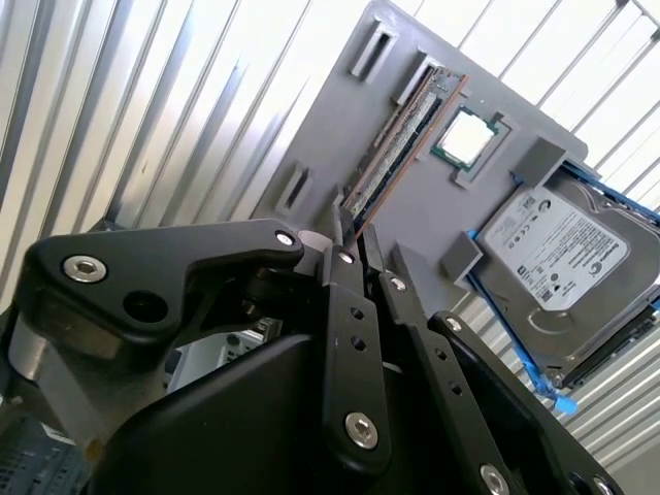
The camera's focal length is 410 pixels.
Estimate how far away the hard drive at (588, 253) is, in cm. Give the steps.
Physical size ≈ 9.9 cm
Edges: (505, 320), (638, 215)
Size in the image = √((638 − 505)² + (320 − 215)²) = 169 px
Depth = focal length × physical size ÷ size in the image = 410 × 9.9 ÷ 169 = 24.0 cm
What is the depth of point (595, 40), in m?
0.285
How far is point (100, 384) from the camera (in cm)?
6.1
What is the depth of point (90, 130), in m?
0.297
